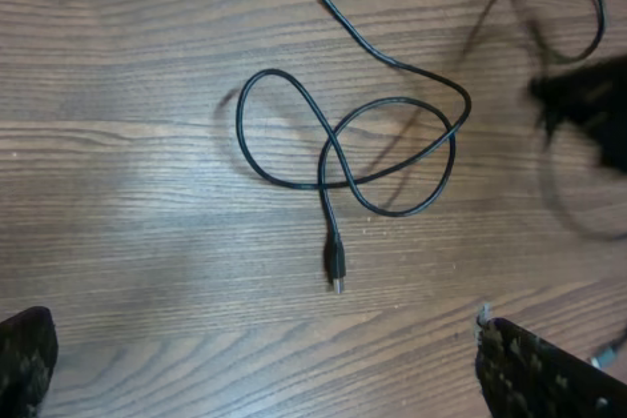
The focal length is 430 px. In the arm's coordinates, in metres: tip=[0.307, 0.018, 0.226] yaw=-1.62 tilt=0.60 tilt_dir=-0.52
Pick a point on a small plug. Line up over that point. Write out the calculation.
Small plug: at (334, 253)
Spot straight below the gripper: (176, 246)
Offset right in the picture ≈ 0.126 m
Offset up in the picture ≈ -0.008 m
Picture right, in the arm's axes = (cos(yaw), sin(yaw)) = (cos(-1.62), sin(-1.62)) = (-0.049, -0.999)
Picture up, in the arm's axes = (-sin(yaw), cos(yaw)) = (0.999, -0.049)
Move = offset right × picture right + offset up × picture up = 0.126 × (-0.049, -0.999) + (-0.008) × (0.999, -0.049) = (-0.014, -0.125) m
Target = tip + move = (0.307, 0.018) + (-0.014, -0.125) = (0.293, -0.107) m
Distance to move = √((-0.014)² + (-0.125)²) = 0.126 m
Lined up already (within 0.02 m)? 0.126 ≥ 0.02, so no
